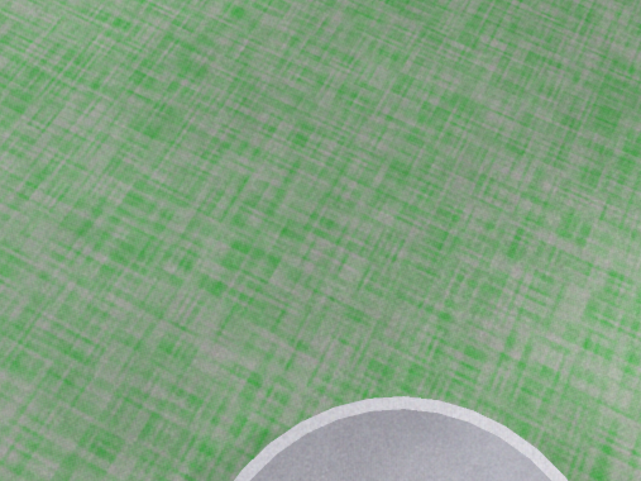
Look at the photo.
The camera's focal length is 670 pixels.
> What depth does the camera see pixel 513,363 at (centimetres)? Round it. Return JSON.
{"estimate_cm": 21}
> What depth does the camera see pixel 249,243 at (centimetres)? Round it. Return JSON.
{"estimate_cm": 22}
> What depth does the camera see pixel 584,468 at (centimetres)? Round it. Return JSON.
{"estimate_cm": 20}
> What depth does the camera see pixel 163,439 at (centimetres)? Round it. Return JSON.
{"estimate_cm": 20}
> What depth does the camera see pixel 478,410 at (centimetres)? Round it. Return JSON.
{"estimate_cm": 20}
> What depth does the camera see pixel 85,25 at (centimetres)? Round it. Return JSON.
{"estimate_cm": 25}
